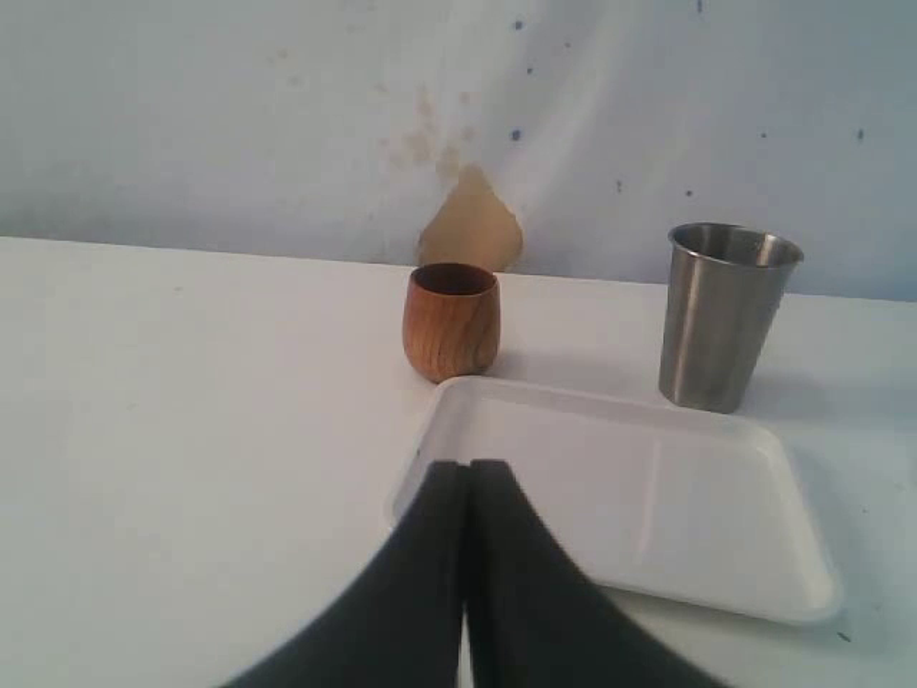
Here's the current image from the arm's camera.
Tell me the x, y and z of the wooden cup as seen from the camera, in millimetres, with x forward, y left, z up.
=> (491, 4, -12)
